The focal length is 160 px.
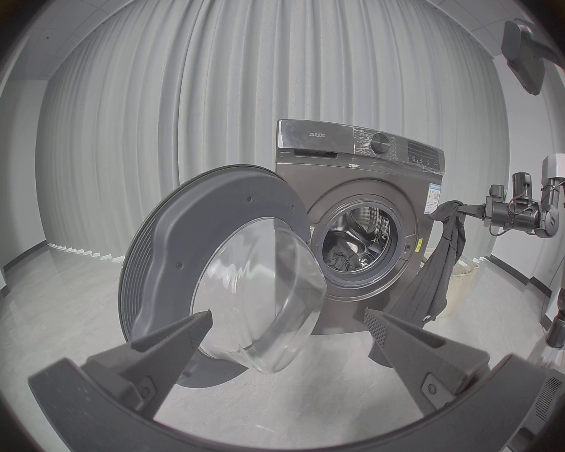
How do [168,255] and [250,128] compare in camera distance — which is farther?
[250,128]

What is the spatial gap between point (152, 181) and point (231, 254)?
111.6 centimetres

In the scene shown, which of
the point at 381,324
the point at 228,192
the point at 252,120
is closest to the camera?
the point at 381,324

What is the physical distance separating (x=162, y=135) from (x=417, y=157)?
1.300m

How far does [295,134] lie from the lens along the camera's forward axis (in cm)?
40.9

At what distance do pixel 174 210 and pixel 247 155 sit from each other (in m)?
0.879

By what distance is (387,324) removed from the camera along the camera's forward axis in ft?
0.224

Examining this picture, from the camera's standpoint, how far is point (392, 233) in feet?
1.746

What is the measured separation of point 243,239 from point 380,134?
0.473 metres

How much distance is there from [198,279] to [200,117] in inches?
40.60

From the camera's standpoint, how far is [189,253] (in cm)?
16.7

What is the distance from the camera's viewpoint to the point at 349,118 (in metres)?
0.845

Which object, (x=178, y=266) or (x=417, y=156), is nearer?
(x=178, y=266)

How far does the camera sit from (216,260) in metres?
0.196

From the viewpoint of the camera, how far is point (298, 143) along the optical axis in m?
0.412

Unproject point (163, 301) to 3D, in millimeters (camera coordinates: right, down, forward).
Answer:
(-132, 82, 144)

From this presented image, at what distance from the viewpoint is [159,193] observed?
3.029 feet

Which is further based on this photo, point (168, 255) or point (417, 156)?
point (417, 156)

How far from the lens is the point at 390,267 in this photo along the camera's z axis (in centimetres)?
54.0

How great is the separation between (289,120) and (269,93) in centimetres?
62.2

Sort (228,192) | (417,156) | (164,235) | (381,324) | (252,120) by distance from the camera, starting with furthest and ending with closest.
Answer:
(252,120) → (417,156) → (228,192) → (164,235) → (381,324)

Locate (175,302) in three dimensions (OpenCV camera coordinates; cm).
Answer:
(-12.5, 8.9, 15.6)

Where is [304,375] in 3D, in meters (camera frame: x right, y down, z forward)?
(0.082, 0.576, 0.479)
